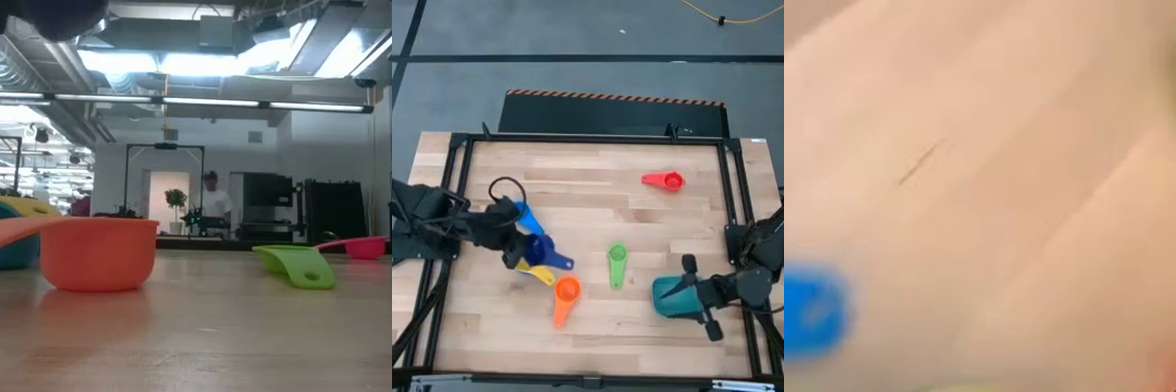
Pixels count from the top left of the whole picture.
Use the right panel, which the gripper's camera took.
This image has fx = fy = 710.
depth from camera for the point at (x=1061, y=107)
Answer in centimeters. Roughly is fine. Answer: Somewhere near 36 centimeters.
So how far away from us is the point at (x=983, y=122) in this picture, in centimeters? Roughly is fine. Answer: About 35 centimeters.
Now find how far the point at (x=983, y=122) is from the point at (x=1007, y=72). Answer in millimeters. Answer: It comes to 31 millimeters.
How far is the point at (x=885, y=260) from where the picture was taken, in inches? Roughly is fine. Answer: It's roughly 13 inches from the lens.
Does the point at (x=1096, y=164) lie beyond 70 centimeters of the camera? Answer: no
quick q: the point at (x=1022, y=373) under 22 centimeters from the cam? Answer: no
